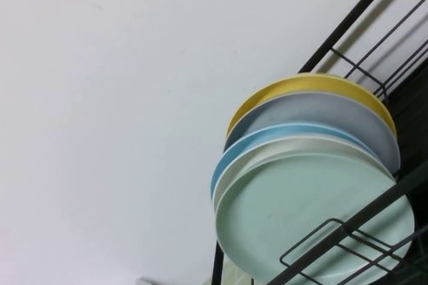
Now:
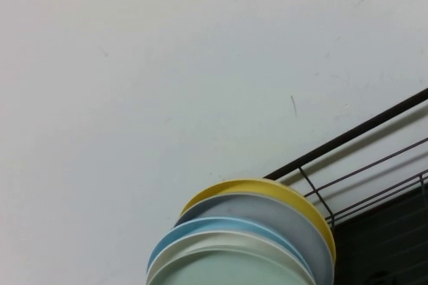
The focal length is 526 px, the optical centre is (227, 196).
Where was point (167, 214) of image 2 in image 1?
[218, 143]
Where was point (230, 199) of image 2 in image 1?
[268, 107]
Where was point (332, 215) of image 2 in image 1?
[382, 84]
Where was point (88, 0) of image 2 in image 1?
out of view
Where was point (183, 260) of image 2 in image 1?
[241, 181]
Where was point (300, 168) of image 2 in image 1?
[332, 48]
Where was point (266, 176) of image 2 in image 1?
[300, 71]
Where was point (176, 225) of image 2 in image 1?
[224, 150]
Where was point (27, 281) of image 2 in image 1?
[119, 246]
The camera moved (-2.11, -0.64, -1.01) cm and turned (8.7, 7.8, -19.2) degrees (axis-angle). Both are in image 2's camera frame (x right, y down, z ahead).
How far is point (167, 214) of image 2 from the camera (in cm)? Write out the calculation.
Same point in image 1: (218, 143)
Lens distortion: small
Without the rotation = (218, 143) rotated by (-8.7, -7.8, 19.2) degrees = (152, 210)
Parallax in x = 152 - 167 = -15 px
Pixels from centre = 152 - 227 = -75 px
Depth = (focal length * move right - pixels from centre * move ahead) / parallax = (526 * (-2.11) - (-75) * (-1.01)) / (-15) = (-1109.86 - 75.75) / (-15) = -1185.61 / (-15) = 79.0 cm
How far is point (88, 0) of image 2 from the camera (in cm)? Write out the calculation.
Same point in image 1: out of view, so can't triangulate
Estimated depth ~ 63.2 cm
